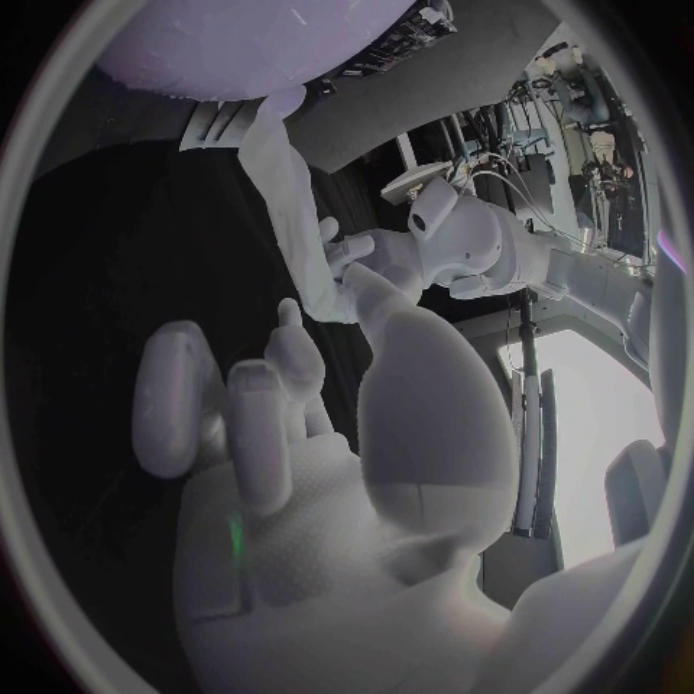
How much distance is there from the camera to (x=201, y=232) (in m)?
0.450

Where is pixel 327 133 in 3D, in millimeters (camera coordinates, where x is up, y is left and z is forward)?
(380, 32, 334)

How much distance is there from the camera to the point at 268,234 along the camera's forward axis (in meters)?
0.706

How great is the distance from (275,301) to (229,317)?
0.707ft

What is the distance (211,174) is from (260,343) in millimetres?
514

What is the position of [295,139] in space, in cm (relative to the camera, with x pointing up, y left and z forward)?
(33.8, 9.4, 30.5)

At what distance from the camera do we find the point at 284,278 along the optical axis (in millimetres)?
769

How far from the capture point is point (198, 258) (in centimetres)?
44.3

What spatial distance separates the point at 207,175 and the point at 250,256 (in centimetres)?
28.5

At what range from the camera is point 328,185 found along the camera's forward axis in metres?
1.244

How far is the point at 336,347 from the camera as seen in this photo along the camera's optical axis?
3.478 ft

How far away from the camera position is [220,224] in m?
0.512

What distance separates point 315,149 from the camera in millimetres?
378

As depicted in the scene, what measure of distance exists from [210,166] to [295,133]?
0.433 metres

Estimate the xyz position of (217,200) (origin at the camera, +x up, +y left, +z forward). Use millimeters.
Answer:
(390, 413, 499)

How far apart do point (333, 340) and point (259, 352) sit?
49.0cm

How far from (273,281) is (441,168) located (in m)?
1.266

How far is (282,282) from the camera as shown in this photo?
2.506 ft
